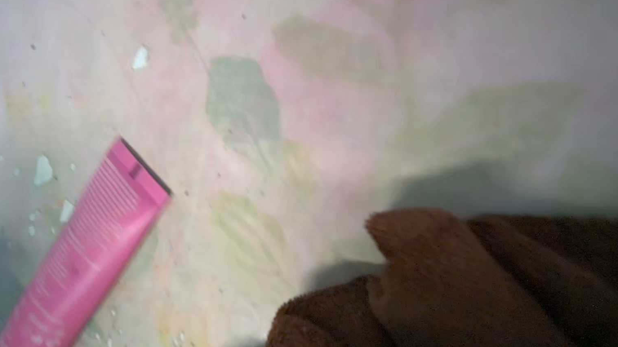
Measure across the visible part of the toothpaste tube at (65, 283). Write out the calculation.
Actual size ≈ 3.6 cm
Edge pixels: (39, 266), (99, 305)
Size in pixels = sqrt((99 - 39)^2 + (305 - 266)^2) = 72 px
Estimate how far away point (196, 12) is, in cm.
12.5
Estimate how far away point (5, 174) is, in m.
0.197
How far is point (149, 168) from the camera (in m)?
0.137
